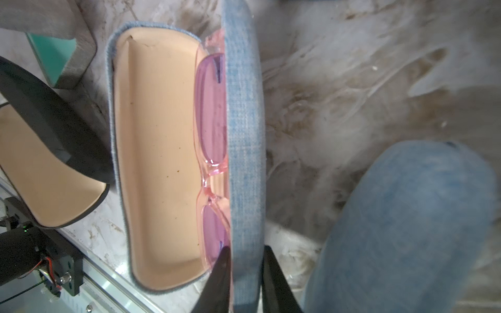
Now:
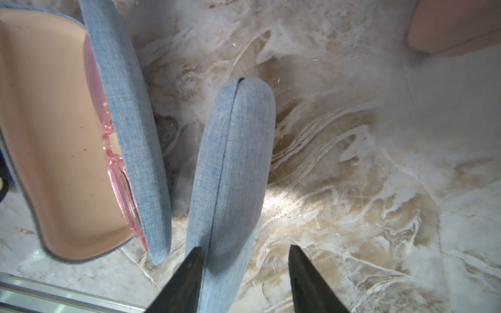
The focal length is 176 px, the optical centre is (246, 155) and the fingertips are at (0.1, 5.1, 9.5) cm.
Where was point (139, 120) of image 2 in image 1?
[259, 179]
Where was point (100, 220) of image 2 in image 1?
[179, 247]
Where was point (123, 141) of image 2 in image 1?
[236, 204]
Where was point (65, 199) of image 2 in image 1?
[153, 221]
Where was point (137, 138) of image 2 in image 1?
[251, 201]
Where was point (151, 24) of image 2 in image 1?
[263, 42]
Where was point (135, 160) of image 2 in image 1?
[243, 228]
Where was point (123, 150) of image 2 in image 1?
[234, 213]
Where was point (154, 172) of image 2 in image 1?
[260, 243]
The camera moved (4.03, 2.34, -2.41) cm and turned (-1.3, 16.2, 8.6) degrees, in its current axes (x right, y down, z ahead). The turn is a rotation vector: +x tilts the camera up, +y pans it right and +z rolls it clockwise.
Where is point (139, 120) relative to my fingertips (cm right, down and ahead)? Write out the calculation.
Match in image 1: (259, 179)
Lens distortion: small
Corrected for the turn = (259, 179) rotated by (1.3, -16.2, -8.6) degrees = (212, 177)
Shift in x = 212 - 139 = 73 px
Pixels from centre = 212 - 246 = -34 px
Depth = (focal length · move right - pixels from centre · move ahead) / shift = (176 · 4.03 - (-34) · (-2.41)) / 73 = (709.28 - 81.94) / 73 = 627.34 / 73 = 8.6 cm
Right of the camera = (x - centre x) · depth / focal length = (139 - 246) · 8.6 / 176 = -5.2 cm
Down from the camera = (y - centre y) · depth / focal length = (120 - 155) · 8.6 / 176 = -1.7 cm
Offset = (right, down, depth) - fingertips = (-5.2, -1.7, 8.6) - (0.1, 5.1, 9.5) = (-5.3, -6.8, -0.9) cm
Would the fingertips close on that exact spot? no
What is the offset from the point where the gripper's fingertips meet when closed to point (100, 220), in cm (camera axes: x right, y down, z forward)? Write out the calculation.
Match in image 1: (179, 247)
Lens distortion: small
Corrected for the turn = (179, 247) rotated by (1.3, -16.2, -8.6) degrees = (133, 270)
Shift in y = 270 - 220 = 50 px
Pixels from centre = 270 - 155 = 115 px
Depth = (focal length · move down - pixels from centre · move ahead) / shift = (176 · 2.34 - 115 · (-2.41)) / 50 = (411.84 - (-277.15)) / 50 = 688.99 / 50 = 13.8 cm
Right of the camera ≈ -11.4 cm
Down from the camera ≈ 4.7 cm
Offset = (right, down, depth) - fingertips = (-11.4, 4.7, 13.8) - (0.1, 5.1, 9.5) = (-11.5, -0.4, 4.3) cm
Would the fingertips close on that exact spot? no
